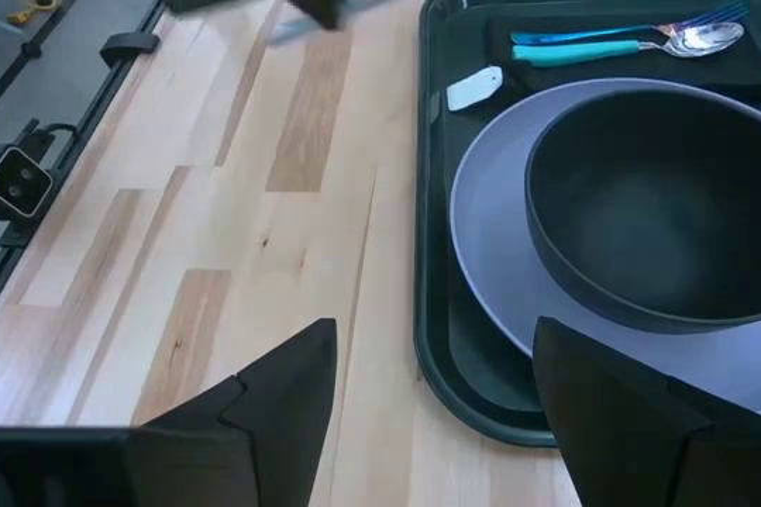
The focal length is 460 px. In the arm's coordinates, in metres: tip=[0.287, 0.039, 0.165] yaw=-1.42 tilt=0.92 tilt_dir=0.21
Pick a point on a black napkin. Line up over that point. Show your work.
Black napkin: pixel (732, 72)
Spot straight below the gripper: (430, 457)
Error right in the picture ≈ 0.272 m
Error up in the picture ≈ 0.305 m
Picture right, in the arm's axes = (cos(yaw), sin(yaw)) = (cos(-1.42), sin(-1.42)) = (0.150, -0.989)
Picture up, in the arm's axes = (-sin(yaw), cos(yaw)) = (0.989, 0.150)
Move = error right × picture right + error up × picture up = 0.272 × (0.150, -0.989) + 0.305 × (0.989, 0.150) = (0.342, -0.223) m
Goal = tip + move = (0.287, 0.039) + (0.342, -0.223) = (0.629, -0.184) m
Length of the move = √(0.342² + (-0.223)²) = 0.408 m
Lined up before moving (within 0.02 m)? 0.408 ≥ 0.02, so no
